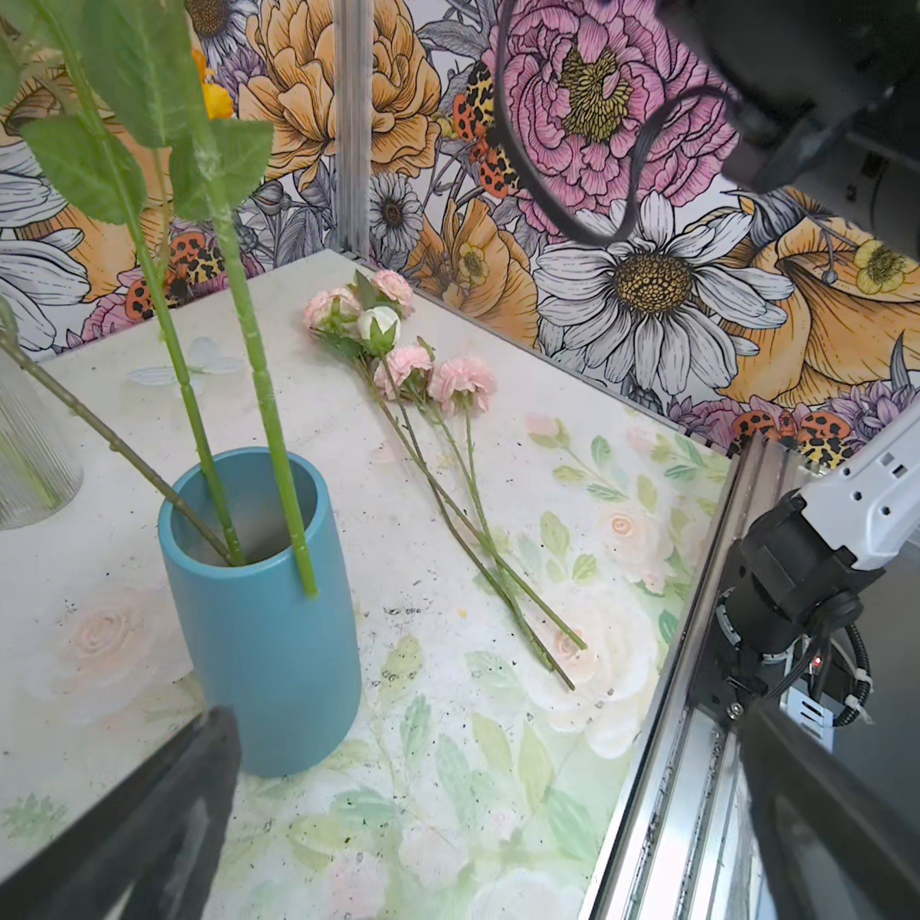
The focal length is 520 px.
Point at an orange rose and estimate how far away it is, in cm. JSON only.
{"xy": [467, 263], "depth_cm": 84.2}
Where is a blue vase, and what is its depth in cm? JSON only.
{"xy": [273, 643], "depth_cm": 24.7}
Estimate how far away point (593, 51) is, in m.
0.60
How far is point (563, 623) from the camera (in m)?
0.45
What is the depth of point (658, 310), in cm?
71.3
